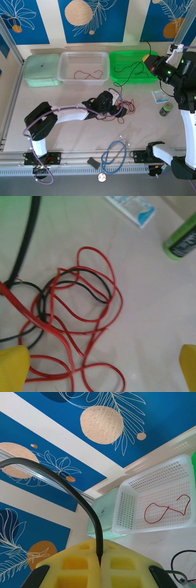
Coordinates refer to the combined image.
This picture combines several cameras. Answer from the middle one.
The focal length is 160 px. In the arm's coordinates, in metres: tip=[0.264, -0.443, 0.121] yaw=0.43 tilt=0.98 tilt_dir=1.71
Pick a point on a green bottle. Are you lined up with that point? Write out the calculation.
Green bottle: at (193, 235)
Spot straight below the gripper: (70, 363)
Error right in the image ~ 0.178 m
Error up in the image ~ 0.196 m
Image right, in the arm's axes = (cos(yaw), sin(yaw)) = (cos(0.43), sin(0.43)) = (0.909, 0.417)
Image up, in the arm's axes = (-sin(yaw), cos(yaw)) = (-0.417, 0.909)
Move = error right * image right + error up * image up = 0.178 * (0.909, 0.417) + 0.196 * (-0.417, 0.909) = (0.080, 0.252) m
Target = tip + move = (0.264, -0.443) + (0.080, 0.252) = (0.344, -0.191) m
Length of the move = sqrt(0.080**2 + 0.252**2) = 0.264 m
Lined up (within 0.02 m)? 0.264 >= 0.02, so no
